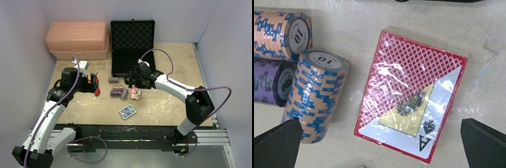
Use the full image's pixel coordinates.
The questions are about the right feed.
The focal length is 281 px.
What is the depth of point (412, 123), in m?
0.213
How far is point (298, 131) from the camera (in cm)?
14.2
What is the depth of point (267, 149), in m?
0.102
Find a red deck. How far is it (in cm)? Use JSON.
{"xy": [410, 93], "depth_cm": 20.9}
